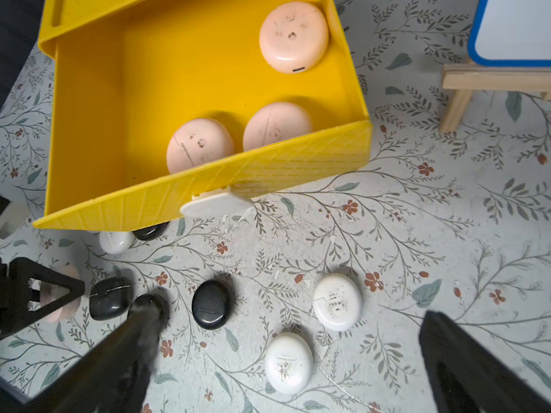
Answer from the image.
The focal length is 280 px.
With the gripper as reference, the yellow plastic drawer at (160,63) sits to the left.
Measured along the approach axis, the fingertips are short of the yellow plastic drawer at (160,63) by 18.6cm.
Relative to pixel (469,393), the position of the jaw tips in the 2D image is higher.
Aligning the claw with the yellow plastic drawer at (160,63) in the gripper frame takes 11.3cm to the left and 5.5cm up.
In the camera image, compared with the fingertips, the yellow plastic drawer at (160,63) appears higher.
